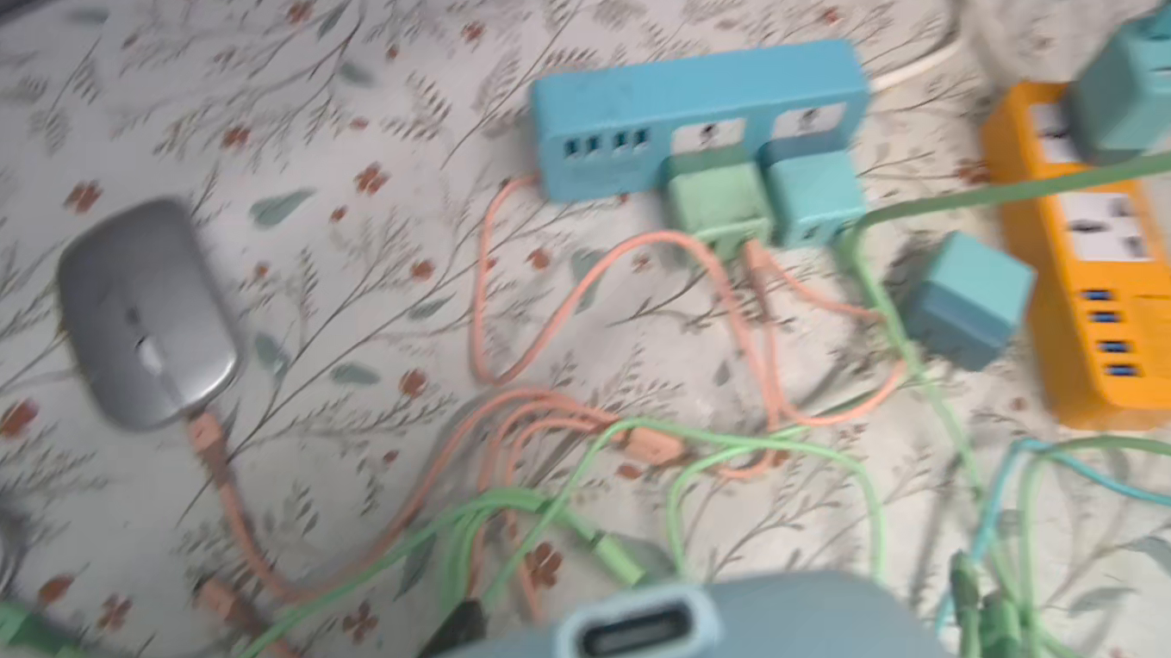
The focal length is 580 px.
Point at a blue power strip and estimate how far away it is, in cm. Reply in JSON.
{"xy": [776, 101], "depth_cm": 26.0}
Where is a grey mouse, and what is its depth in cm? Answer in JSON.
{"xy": [145, 309], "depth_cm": 24.1}
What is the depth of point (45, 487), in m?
0.23
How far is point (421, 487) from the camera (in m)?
0.23
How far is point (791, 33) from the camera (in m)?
0.35
